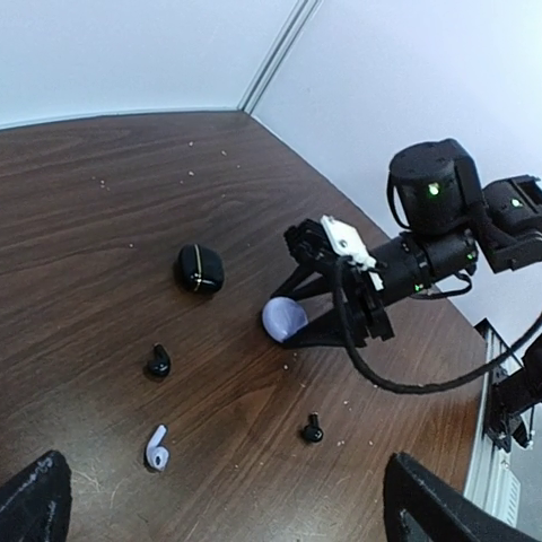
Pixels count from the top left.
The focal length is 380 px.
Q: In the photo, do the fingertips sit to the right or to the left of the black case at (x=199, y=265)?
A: right
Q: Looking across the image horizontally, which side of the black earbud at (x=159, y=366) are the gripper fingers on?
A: right
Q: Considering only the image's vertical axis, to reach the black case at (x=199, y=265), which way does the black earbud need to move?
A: up
